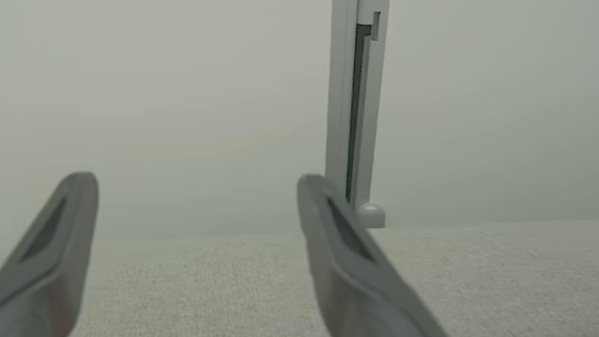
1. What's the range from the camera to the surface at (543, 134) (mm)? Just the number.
749
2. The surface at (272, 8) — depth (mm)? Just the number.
622
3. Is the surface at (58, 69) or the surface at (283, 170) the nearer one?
surface at (58, 69)
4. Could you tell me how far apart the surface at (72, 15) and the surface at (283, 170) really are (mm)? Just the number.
334
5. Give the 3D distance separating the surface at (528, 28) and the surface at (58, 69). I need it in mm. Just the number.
579
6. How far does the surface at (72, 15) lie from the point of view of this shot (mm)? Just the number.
582
